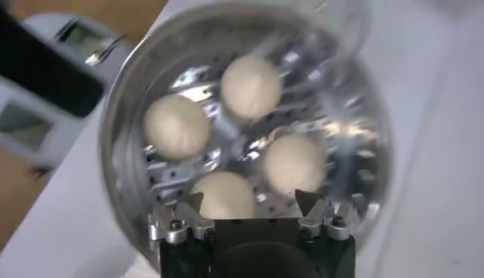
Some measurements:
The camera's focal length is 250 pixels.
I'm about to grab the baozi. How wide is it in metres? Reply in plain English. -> Width-wise, the baozi comes in at 0.071 metres.
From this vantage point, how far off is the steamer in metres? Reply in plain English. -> In camera coordinates, the steamer has a depth of 0.275 metres.
